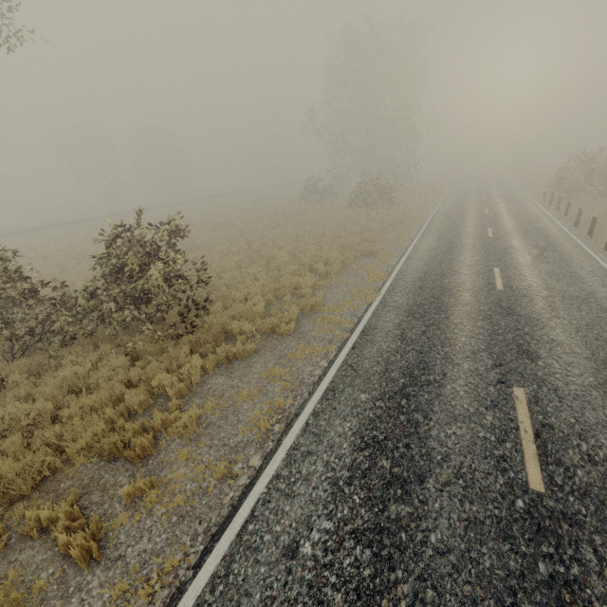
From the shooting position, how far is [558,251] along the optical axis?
13109mm

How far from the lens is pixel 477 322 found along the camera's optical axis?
27.0 feet

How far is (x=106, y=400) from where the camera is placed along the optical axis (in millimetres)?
6684

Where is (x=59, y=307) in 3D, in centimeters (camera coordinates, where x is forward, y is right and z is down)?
(830, -668, 12)

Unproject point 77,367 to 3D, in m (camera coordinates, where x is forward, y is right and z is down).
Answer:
(7.48, -5.57, 1.58)

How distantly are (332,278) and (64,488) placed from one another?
10406 mm

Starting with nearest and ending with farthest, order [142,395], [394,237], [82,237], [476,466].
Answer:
[476,466], [142,395], [394,237], [82,237]

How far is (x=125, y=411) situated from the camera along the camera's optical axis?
21.0 ft

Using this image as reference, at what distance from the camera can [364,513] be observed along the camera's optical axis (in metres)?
4.09

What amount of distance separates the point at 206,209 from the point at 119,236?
3314 cm

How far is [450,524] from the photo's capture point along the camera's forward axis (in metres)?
3.86

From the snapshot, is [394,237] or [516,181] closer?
[394,237]

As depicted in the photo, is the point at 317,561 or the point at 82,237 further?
the point at 82,237

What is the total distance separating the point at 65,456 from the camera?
19.0 ft

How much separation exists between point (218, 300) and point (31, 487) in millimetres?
7280

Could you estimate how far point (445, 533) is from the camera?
3.78 m

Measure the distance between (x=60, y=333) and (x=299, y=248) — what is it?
443 inches

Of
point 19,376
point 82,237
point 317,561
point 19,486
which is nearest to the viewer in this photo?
point 317,561

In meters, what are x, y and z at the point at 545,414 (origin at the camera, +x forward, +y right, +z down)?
(5.27, 4.21, 1.94)

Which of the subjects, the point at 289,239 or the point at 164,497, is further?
the point at 289,239

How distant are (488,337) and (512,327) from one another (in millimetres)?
876

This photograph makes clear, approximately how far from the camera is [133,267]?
26.4 ft
